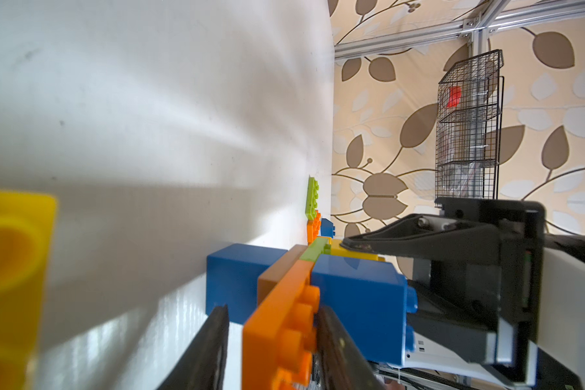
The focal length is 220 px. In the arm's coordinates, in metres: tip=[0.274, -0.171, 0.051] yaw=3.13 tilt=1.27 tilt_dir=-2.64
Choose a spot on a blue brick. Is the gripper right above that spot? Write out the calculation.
Blue brick: at (235, 266)
Spot straight below the gripper: (191, 301)
Offset right in the picture ≈ 0.015 m
Offset up in the picture ≈ 0.015 m
Picture right, in the arm's axes = (cos(yaw), sin(yaw)) = (cos(3.13), sin(3.13)) = (-1.000, 0.012)
Picture up, in the arm's axes = (-sin(yaw), cos(yaw)) = (-0.012, -1.000)
Move = offset right × picture right + offset up × picture up = 0.015 × (-1.000, 0.012) + 0.015 × (-0.012, -1.000) = (-0.015, -0.015) m
Target = tip + move = (0.274, -0.171) + (-0.015, -0.015) = (0.259, -0.186) m
Distance to move = √((-0.015)² + (-0.015)²) = 0.021 m
Lined up (within 0.02 m)? 0.021 ≥ 0.02, so no
